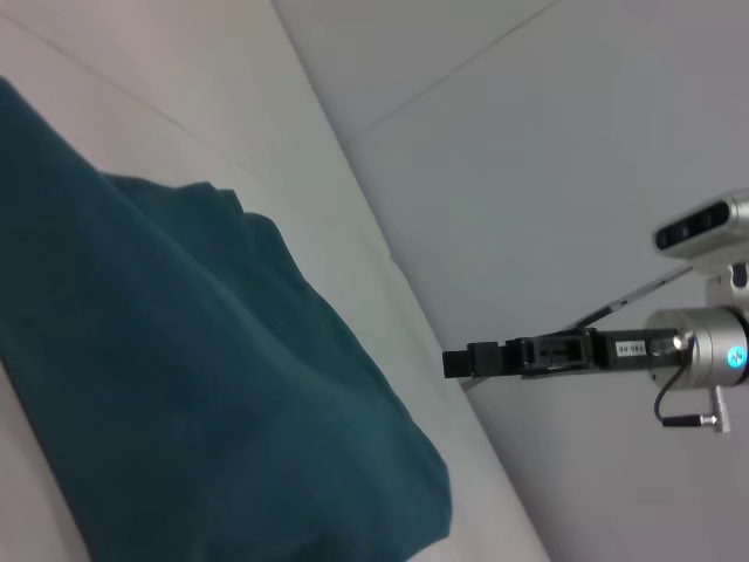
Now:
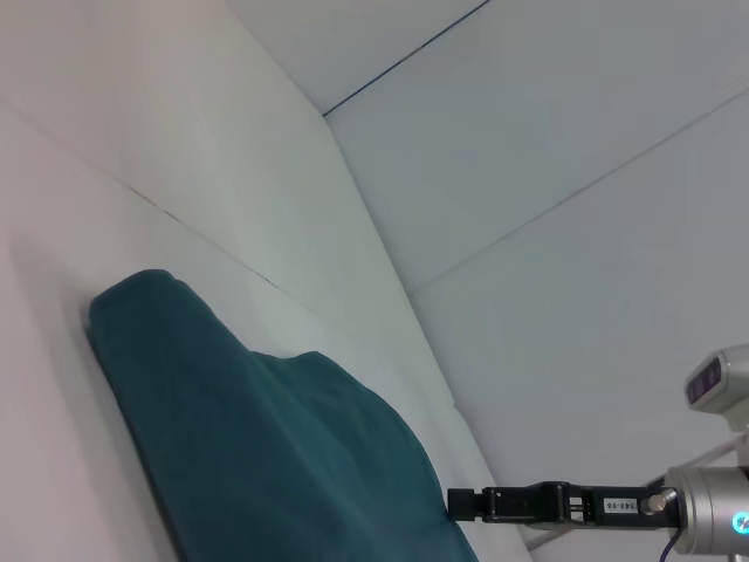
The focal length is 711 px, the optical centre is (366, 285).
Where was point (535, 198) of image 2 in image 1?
[472, 37]
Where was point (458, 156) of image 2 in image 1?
out of view
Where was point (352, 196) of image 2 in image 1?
[278, 40]
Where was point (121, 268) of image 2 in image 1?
out of view
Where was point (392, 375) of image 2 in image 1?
[324, 227]
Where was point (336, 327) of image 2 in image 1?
[260, 177]
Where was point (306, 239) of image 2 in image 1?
[223, 84]
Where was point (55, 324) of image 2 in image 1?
out of view
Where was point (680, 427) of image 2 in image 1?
[610, 267]
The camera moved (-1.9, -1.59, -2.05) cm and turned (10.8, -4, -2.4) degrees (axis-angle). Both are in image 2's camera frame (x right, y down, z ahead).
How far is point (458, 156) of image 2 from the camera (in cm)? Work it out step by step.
Match in image 1: out of view, so can't triangulate
Depth ≈ 108.5 cm
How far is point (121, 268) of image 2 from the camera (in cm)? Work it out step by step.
Match in image 1: out of view, so can't triangulate
Depth ≈ 37.1 cm
